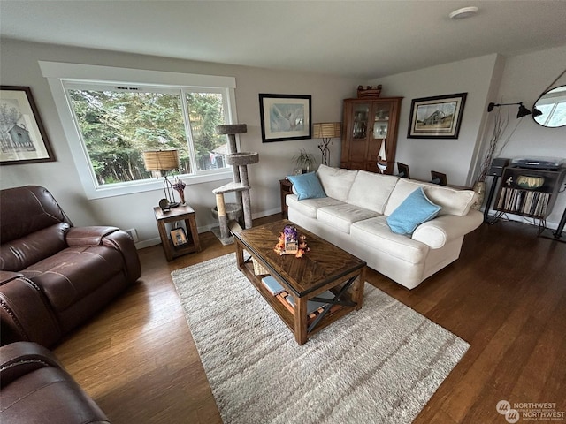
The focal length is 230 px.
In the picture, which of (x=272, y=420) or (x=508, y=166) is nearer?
(x=272, y=420)

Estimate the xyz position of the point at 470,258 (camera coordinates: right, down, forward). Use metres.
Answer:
(2.04, 0.50, 2.44)

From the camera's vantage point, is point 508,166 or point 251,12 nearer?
point 251,12

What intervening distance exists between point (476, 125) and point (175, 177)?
4.22 meters

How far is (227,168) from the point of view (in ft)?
11.2

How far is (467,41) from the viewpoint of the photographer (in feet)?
7.83

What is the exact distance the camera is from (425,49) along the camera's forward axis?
2607 millimetres

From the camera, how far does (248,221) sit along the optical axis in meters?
3.19

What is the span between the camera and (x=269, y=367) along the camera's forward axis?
1.41 m

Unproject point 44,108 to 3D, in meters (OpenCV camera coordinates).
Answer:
(-2.29, -1.00, 2.17)

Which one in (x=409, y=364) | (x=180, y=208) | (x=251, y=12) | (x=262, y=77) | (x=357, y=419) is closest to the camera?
(x=357, y=419)

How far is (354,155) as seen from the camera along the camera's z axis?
4.26 metres

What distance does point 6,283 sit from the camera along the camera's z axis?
4.48 ft

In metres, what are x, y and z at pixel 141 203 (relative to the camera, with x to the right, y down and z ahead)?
(-1.77, -0.11, 2.84)

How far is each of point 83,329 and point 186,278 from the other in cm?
81

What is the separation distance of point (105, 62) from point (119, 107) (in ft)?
1.41

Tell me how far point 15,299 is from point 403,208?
9.38 feet

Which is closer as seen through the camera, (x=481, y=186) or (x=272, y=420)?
(x=272, y=420)

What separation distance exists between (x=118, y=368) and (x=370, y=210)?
2.62 m

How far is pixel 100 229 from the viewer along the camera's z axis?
6.86 feet

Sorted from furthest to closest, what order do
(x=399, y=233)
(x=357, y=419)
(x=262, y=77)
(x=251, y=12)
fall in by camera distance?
1. (x=262, y=77)
2. (x=399, y=233)
3. (x=251, y=12)
4. (x=357, y=419)

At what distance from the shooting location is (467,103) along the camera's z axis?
3.19m

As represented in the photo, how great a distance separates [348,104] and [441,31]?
6.29ft
